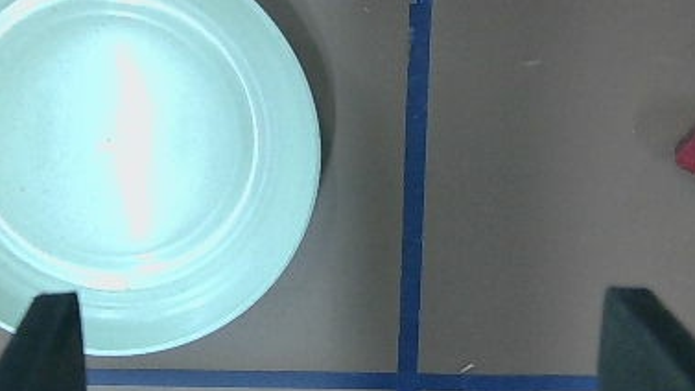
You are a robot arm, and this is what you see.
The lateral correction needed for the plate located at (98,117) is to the left.
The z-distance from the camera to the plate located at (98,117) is 40.2 centimeters.
